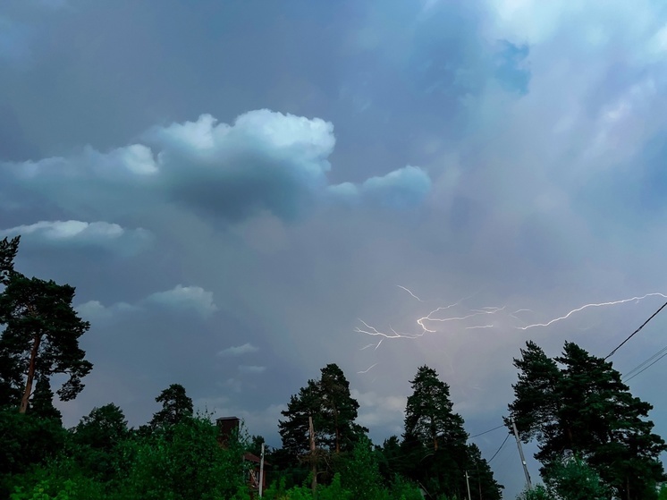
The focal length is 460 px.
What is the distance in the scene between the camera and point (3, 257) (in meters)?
43.6

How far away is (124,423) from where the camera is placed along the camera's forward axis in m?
57.3

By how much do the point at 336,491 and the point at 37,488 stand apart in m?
13.6

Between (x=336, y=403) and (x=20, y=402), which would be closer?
(x=20, y=402)

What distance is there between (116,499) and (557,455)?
135 ft

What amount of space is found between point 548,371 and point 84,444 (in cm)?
5100

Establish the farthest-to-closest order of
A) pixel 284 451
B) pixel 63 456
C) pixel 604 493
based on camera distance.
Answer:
pixel 284 451, pixel 604 493, pixel 63 456

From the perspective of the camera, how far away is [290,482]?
56156 millimetres

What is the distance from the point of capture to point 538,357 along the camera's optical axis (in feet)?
188

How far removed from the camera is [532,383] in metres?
55.3

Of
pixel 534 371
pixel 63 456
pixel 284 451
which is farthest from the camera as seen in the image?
pixel 284 451

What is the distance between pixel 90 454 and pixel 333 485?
2995 cm

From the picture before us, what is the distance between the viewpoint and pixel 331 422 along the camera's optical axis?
2272 inches

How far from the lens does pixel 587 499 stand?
32.6 m

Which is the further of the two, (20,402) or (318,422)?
(318,422)

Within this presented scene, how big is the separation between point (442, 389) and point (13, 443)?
53.7m

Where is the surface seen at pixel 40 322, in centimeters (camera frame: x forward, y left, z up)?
(4016, 2577, -637)

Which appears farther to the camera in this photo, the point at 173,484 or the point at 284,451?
the point at 284,451

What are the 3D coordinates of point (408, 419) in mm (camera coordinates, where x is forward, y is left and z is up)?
(66875, -10940, -24763)

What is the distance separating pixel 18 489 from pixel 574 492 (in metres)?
35.1

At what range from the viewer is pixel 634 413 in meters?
43.2

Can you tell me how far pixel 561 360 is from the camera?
52031mm

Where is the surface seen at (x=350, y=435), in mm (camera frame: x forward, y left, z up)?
(59469, -2155, -24118)
